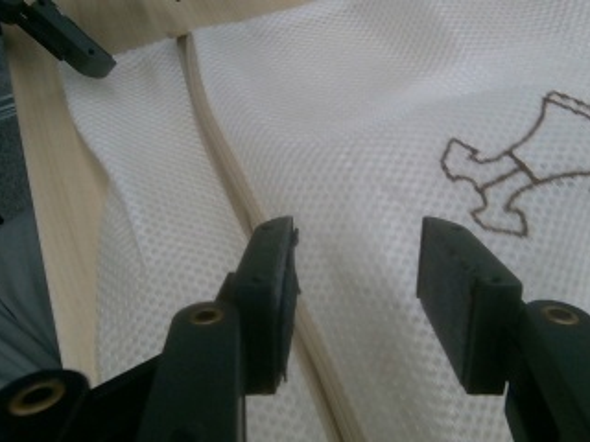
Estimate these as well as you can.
Operator: Please determine whether the surface at (x=225, y=337) is closer to the camera than the surface at (x=281, y=137).
Robot: yes
Operator: What depth would a depth sensor at the camera report for the surface at (x=555, y=255), in mm? A rough figure will do.
Robot: roughly 169 millimeters
Operator: What is the direct line distance between the surface at (x=225, y=337) and the surface at (x=555, y=255), in mm? A rough figure will do.
Robot: roughly 164 millimeters
Operator: Determine whether the surface at (x=39, y=290) or the surface at (x=570, y=253) is closer to the camera.
Robot: the surface at (x=570, y=253)
Operator: Estimate, in the real 3D scene, the distance from the surface at (x=39, y=290) to the surface at (x=281, y=137). In mm, please. A rough figure will do.
Robot: roughly 183 millimeters
